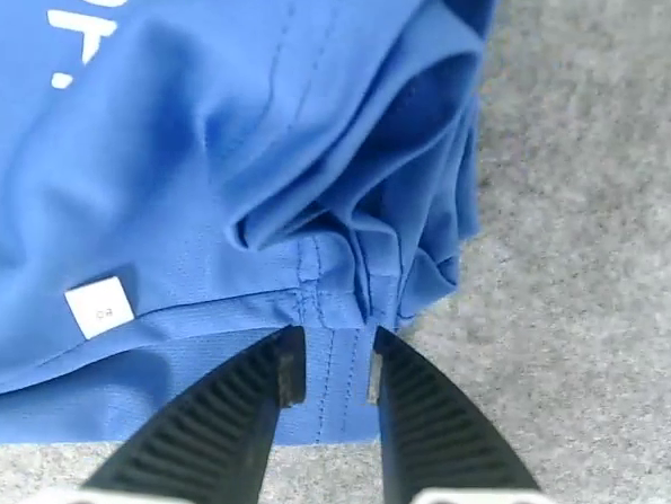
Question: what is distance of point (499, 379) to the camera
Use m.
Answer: 0.176 meters, roughly.

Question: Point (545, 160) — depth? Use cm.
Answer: I'd say 14.4 centimeters.

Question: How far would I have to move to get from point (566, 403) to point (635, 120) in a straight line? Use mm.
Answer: I'd say 98 millimeters.

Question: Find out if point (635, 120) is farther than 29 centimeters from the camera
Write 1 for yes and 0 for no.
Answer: 0

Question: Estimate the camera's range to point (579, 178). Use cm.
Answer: Around 14.6 centimeters.

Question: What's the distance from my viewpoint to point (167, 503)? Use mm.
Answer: I'd estimate 73 millimeters.

